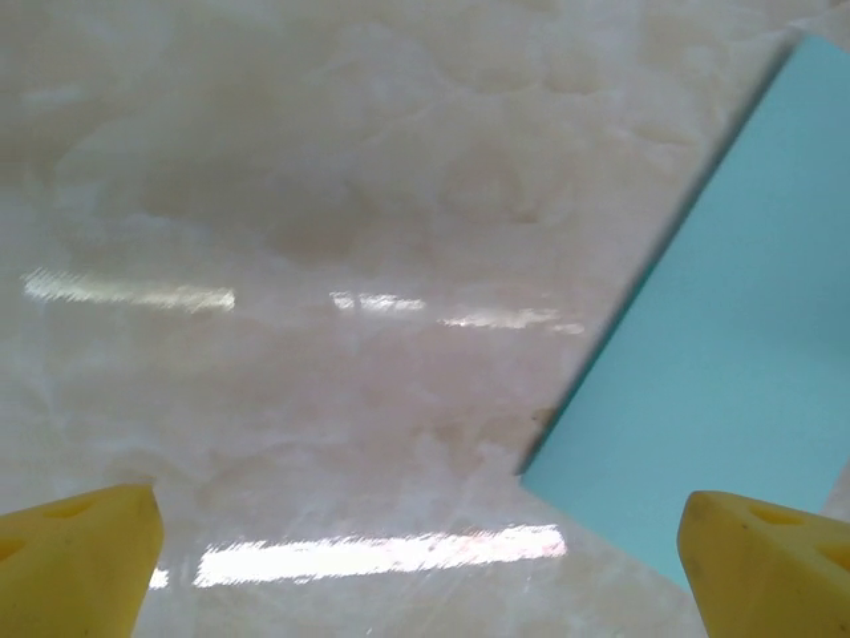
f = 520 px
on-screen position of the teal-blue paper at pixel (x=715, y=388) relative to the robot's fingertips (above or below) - above
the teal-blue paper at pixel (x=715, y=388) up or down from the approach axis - down
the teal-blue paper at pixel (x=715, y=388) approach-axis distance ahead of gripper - 4.0 in
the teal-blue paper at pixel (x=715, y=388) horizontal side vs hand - right
